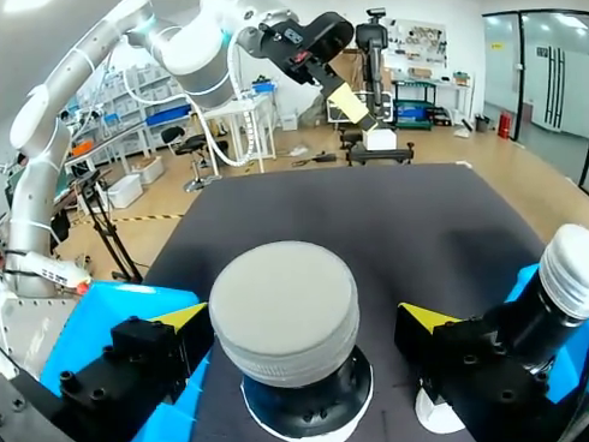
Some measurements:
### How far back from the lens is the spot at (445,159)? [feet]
In camera coordinates, the spot at (445,159) has a depth of 7.9 feet.

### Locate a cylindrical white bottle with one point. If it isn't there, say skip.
(284,311)

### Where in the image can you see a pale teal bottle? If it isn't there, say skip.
skip

